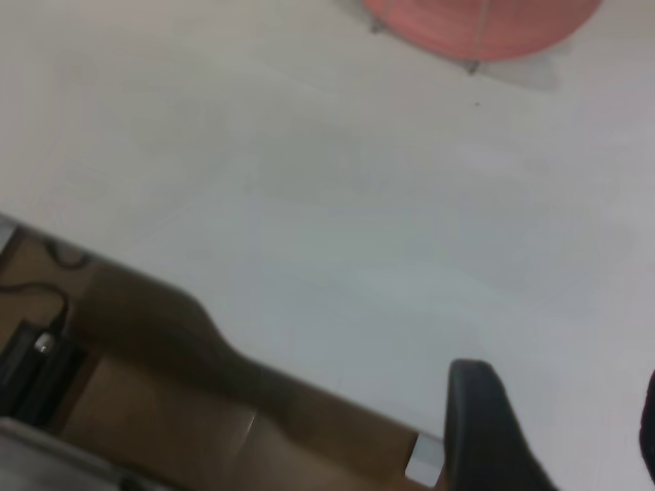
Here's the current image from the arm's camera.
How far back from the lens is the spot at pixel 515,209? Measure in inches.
17.8
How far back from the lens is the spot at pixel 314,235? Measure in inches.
17.3
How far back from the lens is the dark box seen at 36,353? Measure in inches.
51.2
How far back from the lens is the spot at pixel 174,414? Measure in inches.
53.0
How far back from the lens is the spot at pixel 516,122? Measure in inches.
18.7
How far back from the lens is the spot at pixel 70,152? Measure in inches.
18.0
